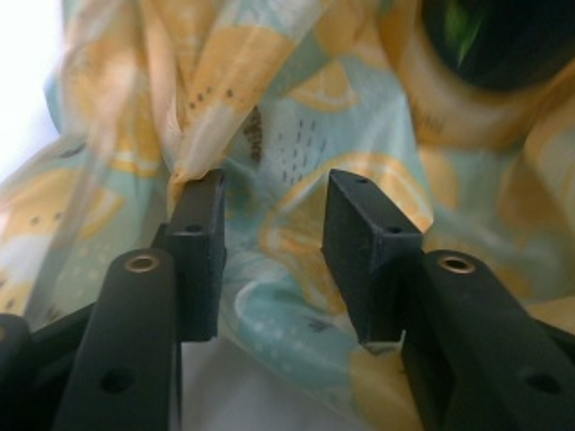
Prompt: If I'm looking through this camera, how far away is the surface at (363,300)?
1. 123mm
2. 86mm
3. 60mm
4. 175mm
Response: 2

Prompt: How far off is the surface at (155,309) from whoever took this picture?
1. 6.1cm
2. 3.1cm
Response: 1

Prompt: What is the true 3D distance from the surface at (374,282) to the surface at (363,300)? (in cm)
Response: 0.6cm

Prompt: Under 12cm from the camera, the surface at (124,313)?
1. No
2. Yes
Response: 2

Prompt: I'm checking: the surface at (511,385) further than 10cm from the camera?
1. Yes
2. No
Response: 2

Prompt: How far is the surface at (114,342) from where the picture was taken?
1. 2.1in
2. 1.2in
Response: 1

